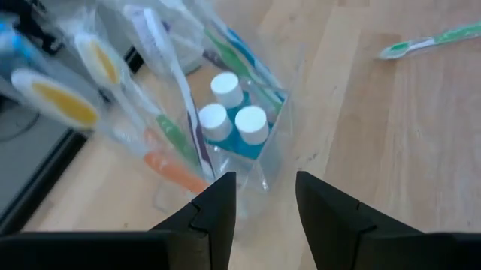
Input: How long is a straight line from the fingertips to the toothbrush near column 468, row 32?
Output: roughly 13.0 in
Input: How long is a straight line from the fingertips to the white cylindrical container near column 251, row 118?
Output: roughly 2.7 in
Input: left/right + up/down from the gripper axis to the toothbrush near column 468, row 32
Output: right 9.7 in and up 2.9 in
